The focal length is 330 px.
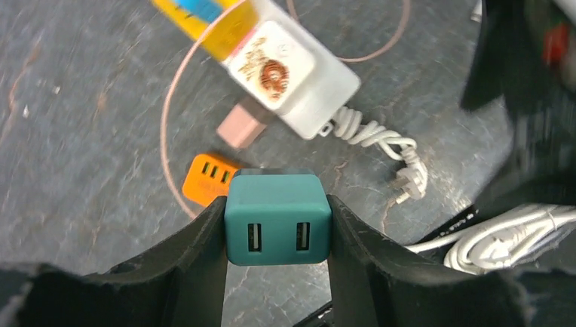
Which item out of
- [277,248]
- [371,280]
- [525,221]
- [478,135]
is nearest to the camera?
[371,280]

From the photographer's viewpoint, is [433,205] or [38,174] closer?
[433,205]

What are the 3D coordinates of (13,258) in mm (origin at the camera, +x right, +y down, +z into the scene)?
(-332, 115, 384)

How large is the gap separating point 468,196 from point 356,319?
301 millimetres

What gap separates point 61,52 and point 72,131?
9.1cm

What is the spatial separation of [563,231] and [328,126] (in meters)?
0.255

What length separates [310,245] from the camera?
0.122 metres

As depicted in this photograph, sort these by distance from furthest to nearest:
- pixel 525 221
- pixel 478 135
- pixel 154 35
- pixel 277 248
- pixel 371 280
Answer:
pixel 154 35, pixel 478 135, pixel 525 221, pixel 277 248, pixel 371 280

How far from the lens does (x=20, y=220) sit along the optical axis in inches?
14.99

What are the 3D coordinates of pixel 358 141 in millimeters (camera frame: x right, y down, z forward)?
(68, -21, 317)

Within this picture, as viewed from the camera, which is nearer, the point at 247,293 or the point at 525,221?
the point at 525,221

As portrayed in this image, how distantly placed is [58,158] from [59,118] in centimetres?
4.7

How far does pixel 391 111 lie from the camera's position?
0.339 metres

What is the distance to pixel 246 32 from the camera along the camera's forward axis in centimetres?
31.2

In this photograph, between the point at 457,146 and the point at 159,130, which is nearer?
the point at 457,146

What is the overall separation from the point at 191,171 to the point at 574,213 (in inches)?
14.49

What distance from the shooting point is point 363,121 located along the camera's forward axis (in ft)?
1.122

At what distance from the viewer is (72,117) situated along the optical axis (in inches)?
14.55

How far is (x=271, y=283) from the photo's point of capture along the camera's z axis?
0.358m

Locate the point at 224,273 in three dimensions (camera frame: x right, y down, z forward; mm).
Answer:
(-24, 42, 124)

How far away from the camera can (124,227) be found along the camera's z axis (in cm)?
37.0

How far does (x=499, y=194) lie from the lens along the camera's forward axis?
186 mm

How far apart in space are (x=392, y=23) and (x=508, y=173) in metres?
0.224
